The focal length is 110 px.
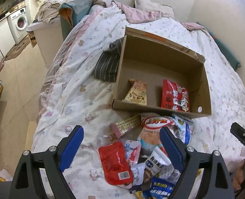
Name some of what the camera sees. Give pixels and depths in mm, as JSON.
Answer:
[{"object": "red packet", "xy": [174, 95], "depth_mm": 297}, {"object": "bed", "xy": [79, 98], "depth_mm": 283}, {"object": "tan packet", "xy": [137, 93], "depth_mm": 280}, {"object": "folded garment", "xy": [107, 66], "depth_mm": 312}, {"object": "brown cardboard box", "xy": [163, 60], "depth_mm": 318}]

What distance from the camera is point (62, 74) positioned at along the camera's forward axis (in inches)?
11.74

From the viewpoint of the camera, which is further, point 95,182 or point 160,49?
point 160,49

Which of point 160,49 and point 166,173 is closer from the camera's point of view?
point 166,173

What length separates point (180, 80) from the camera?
0.35 m

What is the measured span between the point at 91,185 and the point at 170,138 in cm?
20.7

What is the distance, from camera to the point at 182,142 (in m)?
0.07

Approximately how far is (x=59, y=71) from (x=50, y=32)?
507 millimetres

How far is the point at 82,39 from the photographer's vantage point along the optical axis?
34.3 cm

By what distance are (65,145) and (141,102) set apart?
0.21m

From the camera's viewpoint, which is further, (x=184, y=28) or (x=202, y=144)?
(x=184, y=28)

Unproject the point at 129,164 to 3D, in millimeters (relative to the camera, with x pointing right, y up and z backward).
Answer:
(15, -135, -189)

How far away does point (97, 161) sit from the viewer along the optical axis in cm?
20.5

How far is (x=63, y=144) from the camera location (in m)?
0.07

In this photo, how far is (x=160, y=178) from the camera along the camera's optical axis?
6.02 inches

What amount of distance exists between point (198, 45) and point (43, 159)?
1132 mm

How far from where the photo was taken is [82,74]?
317 mm

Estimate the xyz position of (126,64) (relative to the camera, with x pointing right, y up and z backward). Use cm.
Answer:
(1.5, 11.7, -33.5)
